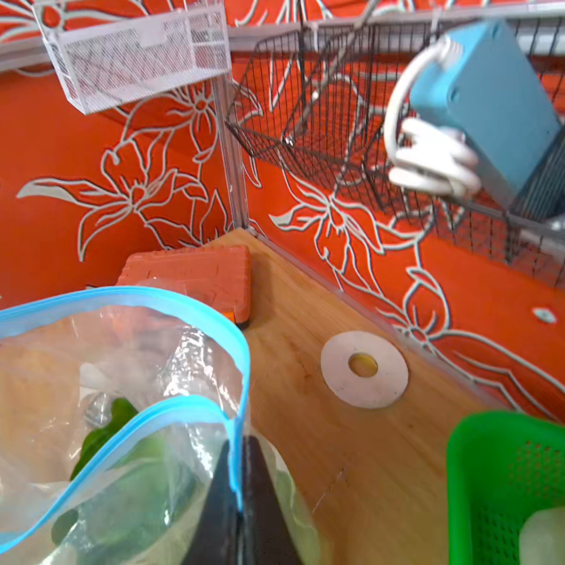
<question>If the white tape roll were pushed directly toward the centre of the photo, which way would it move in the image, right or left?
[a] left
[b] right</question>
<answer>[a]</answer>
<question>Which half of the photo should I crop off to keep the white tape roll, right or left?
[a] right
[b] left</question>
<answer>[b]</answer>
